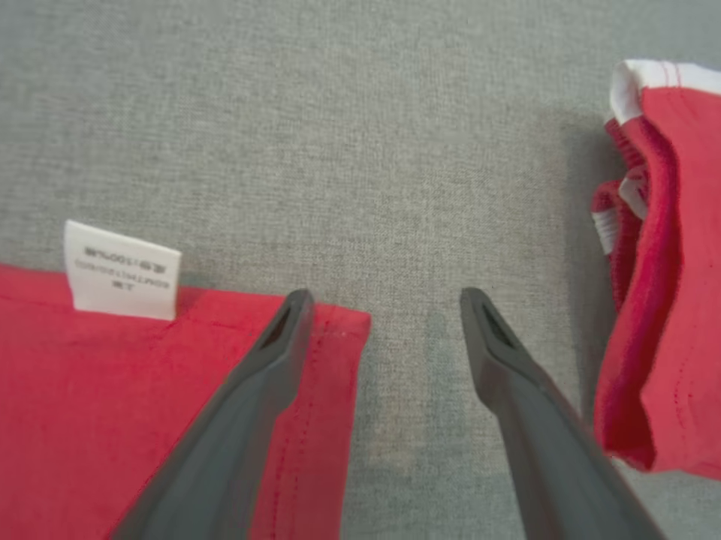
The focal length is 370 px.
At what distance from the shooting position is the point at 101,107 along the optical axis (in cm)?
12.7

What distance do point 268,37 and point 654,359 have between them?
18.3 cm

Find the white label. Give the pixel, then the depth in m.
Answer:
[120,270], 0.094 m

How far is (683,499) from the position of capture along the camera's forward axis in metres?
0.144

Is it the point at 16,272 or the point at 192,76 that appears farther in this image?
the point at 192,76

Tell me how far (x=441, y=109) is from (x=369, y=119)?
3.3 cm

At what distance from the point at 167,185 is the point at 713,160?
6.99 inches

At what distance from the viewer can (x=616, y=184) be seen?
144 millimetres

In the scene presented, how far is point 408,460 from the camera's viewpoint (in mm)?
126

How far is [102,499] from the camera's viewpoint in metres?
0.102

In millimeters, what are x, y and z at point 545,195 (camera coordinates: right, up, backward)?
(80, 32, -157)

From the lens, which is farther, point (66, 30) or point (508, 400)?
point (66, 30)

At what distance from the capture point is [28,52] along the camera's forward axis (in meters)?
0.126

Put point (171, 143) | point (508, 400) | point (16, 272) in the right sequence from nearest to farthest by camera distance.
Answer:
point (508, 400), point (16, 272), point (171, 143)

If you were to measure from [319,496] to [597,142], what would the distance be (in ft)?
0.621

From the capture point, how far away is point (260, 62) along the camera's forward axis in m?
0.143

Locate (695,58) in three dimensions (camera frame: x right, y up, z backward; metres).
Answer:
(0.199, 0.126, -0.205)

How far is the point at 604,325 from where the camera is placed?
0.150 metres
